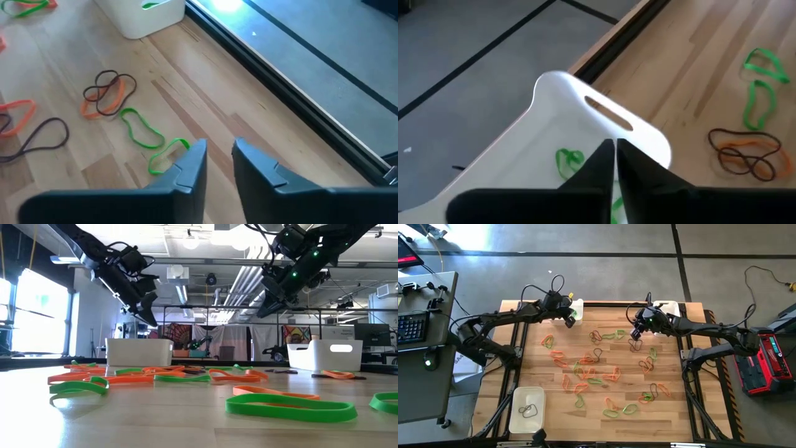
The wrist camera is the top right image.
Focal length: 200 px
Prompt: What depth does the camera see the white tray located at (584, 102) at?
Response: approximately 20.1cm

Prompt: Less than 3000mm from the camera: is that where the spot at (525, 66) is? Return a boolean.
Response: true

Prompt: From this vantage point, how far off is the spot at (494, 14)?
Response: approximately 175.4cm

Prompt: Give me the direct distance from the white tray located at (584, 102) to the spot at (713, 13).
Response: approximately 29.6cm

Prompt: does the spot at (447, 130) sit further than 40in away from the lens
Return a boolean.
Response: true

